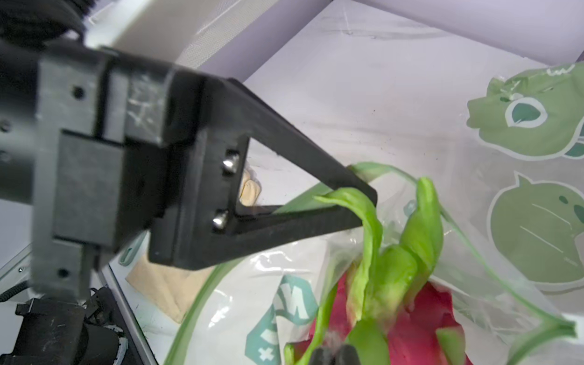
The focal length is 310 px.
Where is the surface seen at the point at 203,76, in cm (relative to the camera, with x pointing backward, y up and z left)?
(-10.6, 3.2, 2.8)

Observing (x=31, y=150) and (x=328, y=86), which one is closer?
(x=31, y=150)

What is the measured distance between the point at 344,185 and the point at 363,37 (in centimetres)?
60.8

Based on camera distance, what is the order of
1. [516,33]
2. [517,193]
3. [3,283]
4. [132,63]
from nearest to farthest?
[132,63], [517,193], [516,33], [3,283]

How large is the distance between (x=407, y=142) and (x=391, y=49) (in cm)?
21.9

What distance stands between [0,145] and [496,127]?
1.314 ft

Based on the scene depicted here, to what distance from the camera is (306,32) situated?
2.379 ft

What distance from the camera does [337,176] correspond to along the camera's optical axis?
0.129 m

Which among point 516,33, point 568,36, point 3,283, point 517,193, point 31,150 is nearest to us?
point 31,150

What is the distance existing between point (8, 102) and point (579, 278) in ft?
1.367

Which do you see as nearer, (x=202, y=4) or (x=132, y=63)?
(x=132, y=63)

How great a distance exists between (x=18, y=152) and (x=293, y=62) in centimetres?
63.0

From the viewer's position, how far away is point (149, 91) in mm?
87

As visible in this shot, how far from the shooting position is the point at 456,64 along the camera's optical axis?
0.530m

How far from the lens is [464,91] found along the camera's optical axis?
0.496 m

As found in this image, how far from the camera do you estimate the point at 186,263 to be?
121 millimetres

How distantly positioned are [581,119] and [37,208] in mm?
454

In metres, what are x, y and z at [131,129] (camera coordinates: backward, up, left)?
(-0.089, 0.013, 0.041)

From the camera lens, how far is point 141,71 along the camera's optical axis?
8.6 cm

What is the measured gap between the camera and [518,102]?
0.331 metres

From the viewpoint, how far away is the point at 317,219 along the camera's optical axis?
13.2 cm

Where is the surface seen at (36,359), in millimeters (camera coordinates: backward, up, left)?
(-362, -172, 263)

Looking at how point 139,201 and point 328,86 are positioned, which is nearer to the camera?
point 139,201
